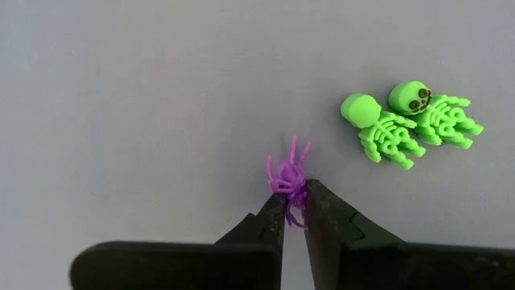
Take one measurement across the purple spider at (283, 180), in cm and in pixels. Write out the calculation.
Actual size ≈ 1.4 cm
Edge pixels: (269, 180), (305, 182)
Size in pixels = √((305 - 269)² + (182 - 180)²) = 36 px
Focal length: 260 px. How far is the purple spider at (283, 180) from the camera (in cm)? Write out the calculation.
Depth = focal length × actual size / size in pixels = 260 × 1.4 / 36 = 10.1 cm
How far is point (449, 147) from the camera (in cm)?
10.8
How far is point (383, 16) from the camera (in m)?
0.10
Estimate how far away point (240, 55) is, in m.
0.10
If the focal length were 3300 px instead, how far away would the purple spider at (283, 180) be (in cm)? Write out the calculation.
Depth = focal length × actual size / size in pixels = 3300 × 1.4 / 36 = 128.3 cm
